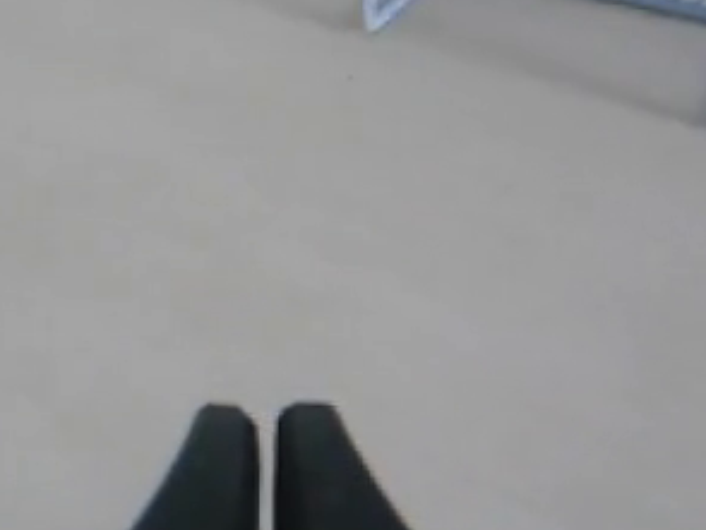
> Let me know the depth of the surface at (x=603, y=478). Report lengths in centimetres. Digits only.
42.0
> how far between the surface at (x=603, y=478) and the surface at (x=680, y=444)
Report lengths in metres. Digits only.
0.032
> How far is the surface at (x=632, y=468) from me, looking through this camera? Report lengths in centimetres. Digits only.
42.3
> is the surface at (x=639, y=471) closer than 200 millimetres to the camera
no
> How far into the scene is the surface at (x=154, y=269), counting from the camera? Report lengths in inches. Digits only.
20.1
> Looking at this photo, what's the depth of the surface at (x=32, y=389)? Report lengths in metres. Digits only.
0.461
